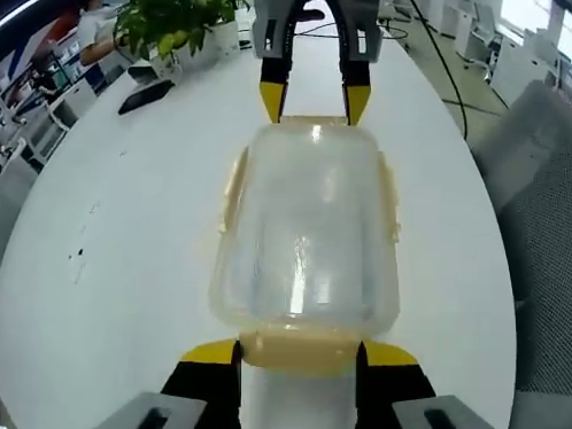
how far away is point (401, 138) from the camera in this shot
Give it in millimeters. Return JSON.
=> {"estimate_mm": 303}
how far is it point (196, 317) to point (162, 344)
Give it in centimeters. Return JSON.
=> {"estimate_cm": 5.2}
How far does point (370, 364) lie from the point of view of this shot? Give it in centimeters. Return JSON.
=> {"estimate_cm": 8.0}
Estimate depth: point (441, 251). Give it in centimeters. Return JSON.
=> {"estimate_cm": 21.0}
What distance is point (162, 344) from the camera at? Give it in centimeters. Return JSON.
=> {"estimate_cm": 19.7}
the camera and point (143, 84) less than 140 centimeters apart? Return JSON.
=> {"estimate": true}
